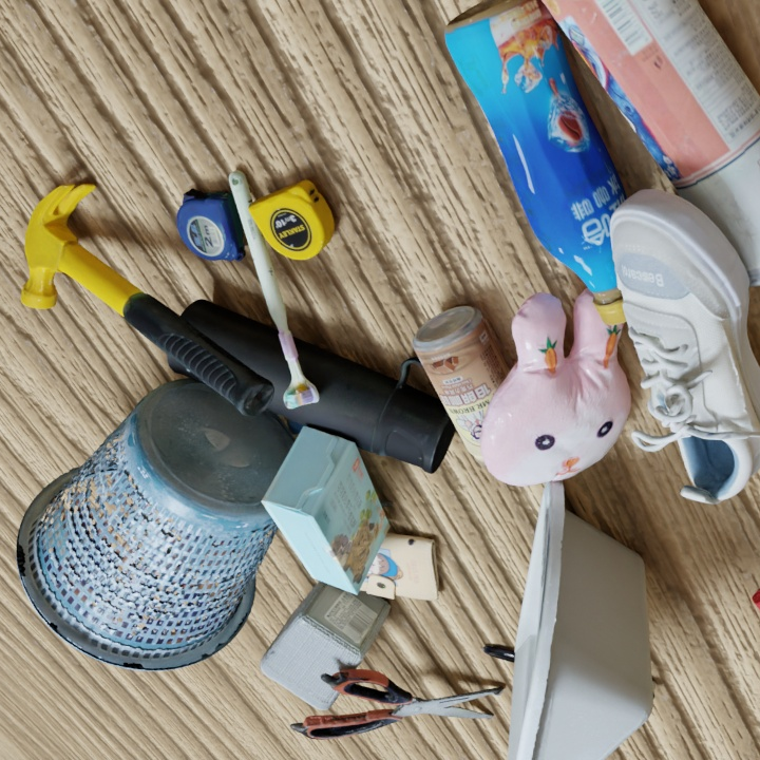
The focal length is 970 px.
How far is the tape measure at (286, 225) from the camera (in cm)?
73.7
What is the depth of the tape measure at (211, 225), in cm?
77.6
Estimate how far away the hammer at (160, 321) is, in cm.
78.5
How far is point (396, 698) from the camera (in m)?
1.00
